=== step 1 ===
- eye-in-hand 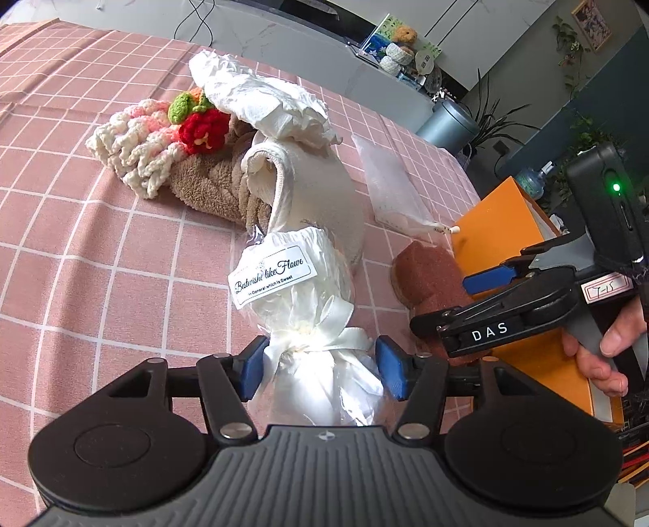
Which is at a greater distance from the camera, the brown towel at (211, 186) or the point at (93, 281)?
The brown towel at (211, 186).
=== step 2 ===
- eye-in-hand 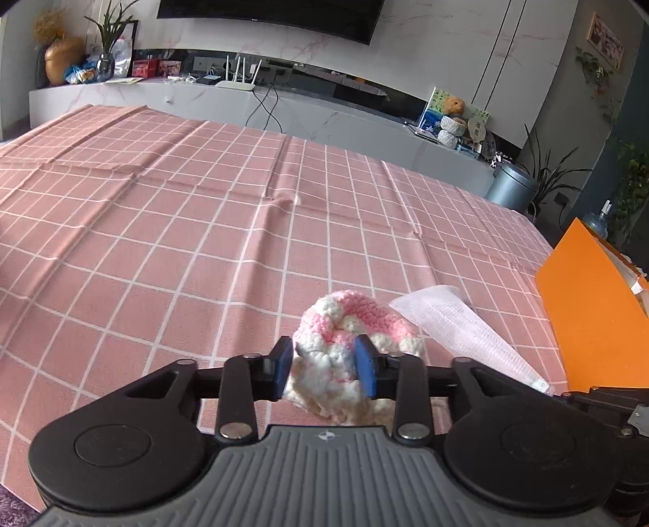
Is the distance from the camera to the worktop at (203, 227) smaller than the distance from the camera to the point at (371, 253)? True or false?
True.
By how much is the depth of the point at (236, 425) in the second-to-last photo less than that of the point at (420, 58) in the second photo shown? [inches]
50.2 inches.
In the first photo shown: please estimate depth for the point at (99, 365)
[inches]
Approximately 4.9 inches.
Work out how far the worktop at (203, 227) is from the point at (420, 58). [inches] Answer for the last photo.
Approximately 67.1 inches.
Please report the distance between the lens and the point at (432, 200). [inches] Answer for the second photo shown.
Approximately 18.7 inches.
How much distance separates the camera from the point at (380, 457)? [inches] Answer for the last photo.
Approximately 2.1 inches.
